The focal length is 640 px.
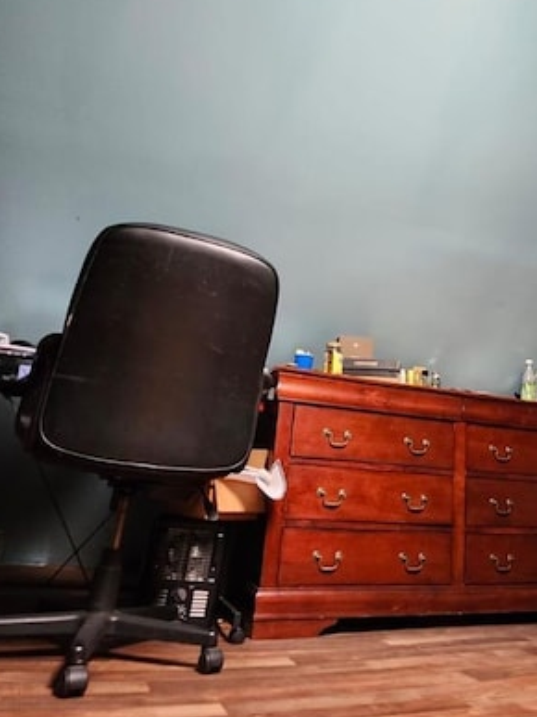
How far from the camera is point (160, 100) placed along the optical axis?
2297 millimetres

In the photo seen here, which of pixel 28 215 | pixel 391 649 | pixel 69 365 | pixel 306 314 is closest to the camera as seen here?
pixel 69 365

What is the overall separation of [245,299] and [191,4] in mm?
1185

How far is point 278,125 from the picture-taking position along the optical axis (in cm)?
241

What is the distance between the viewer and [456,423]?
2498 millimetres

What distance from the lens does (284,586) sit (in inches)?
85.7

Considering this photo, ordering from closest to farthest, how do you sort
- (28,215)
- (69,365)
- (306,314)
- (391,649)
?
(69,365), (391,649), (28,215), (306,314)

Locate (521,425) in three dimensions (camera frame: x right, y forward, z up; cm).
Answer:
(108, 262, -27)

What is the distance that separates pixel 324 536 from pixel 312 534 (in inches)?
1.9

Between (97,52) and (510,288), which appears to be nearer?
(97,52)

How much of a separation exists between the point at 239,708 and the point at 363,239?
73.3 inches

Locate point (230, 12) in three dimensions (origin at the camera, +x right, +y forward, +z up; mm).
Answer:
(-123, 2153, 1212)

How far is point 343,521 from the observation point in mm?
2282

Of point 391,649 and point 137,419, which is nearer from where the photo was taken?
point 137,419

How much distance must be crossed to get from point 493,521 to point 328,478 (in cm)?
76

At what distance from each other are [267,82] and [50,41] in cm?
73

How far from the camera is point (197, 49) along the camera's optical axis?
7.26 feet

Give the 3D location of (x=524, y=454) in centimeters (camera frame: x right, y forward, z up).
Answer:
(109, 262, -39)

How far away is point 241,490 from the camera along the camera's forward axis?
7.44 feet

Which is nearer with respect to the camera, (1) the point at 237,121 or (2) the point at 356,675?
(2) the point at 356,675

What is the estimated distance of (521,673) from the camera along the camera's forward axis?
5.85 feet

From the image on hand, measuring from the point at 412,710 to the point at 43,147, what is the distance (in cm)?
205

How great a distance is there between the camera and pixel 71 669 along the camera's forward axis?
149 cm
